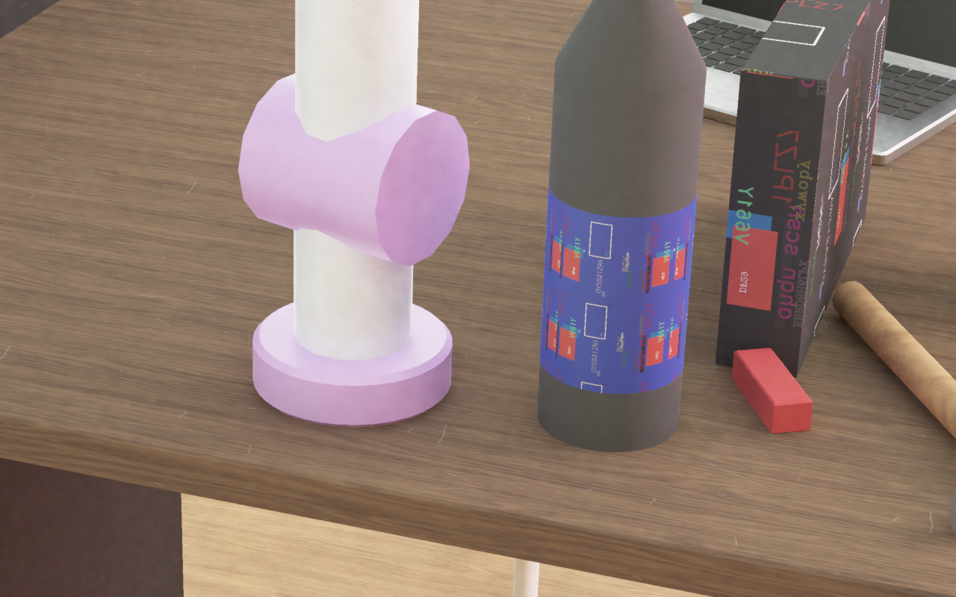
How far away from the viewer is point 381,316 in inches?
56.49

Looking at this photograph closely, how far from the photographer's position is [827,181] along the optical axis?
1.508 m

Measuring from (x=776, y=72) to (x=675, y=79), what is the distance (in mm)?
134

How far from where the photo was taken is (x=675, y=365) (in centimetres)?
141.6

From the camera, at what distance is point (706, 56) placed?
203.7 cm

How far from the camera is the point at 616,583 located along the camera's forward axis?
2.949 meters

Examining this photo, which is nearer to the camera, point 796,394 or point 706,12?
point 796,394

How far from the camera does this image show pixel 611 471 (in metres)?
1.399

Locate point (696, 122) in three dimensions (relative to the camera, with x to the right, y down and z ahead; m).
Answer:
(0.126, -0.102, 1.351)

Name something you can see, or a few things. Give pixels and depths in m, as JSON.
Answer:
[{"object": "box", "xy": [799, 172], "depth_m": 1.458}]

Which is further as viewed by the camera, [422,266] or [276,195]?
[422,266]

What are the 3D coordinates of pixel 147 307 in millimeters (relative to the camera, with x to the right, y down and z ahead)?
(-222, 6, 1579)

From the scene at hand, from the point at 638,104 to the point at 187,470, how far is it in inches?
13.78

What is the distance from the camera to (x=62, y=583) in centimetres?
236.5

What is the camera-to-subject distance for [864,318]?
1553 mm

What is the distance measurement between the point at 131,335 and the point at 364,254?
0.211 m

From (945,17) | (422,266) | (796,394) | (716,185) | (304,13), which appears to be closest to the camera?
(304,13)

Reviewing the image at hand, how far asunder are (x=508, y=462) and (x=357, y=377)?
0.348 feet
